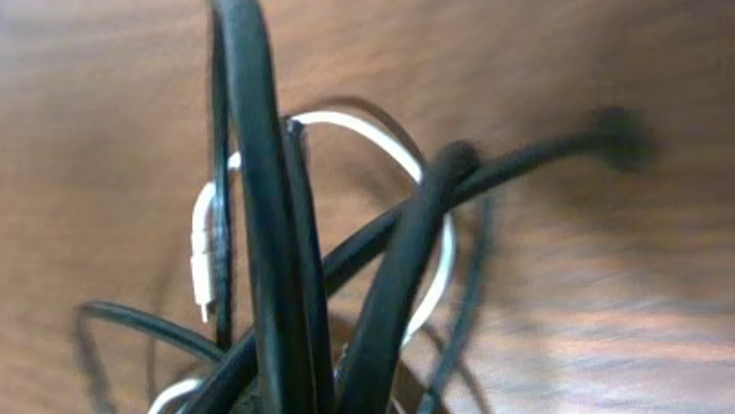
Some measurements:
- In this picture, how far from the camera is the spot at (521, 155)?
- 163 mm, roughly.
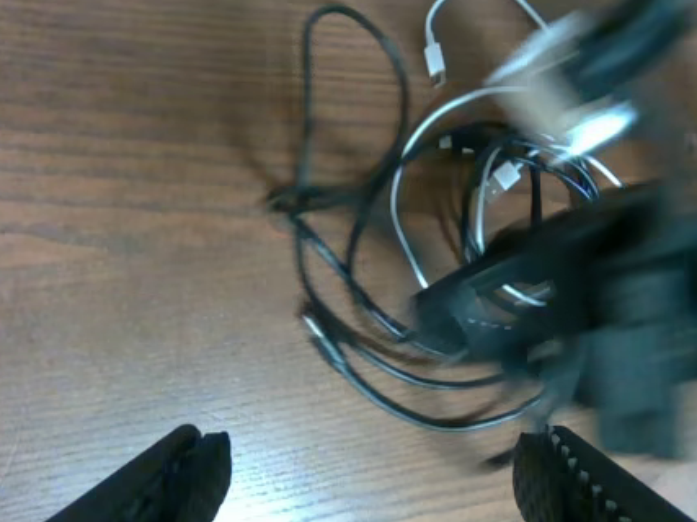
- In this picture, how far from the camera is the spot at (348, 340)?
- 287 mm, roughly.
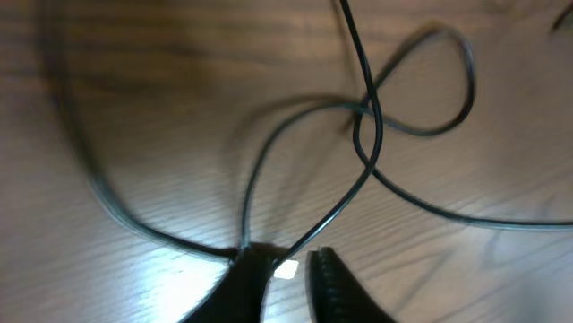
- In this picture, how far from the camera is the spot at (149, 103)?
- 159 mm, roughly.
